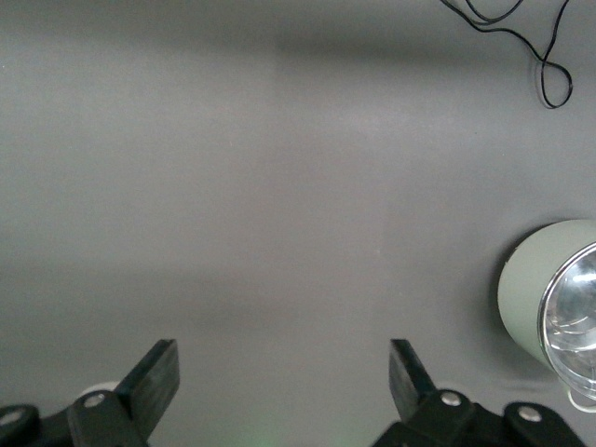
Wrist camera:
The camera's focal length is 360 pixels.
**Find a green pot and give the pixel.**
[540, 298]

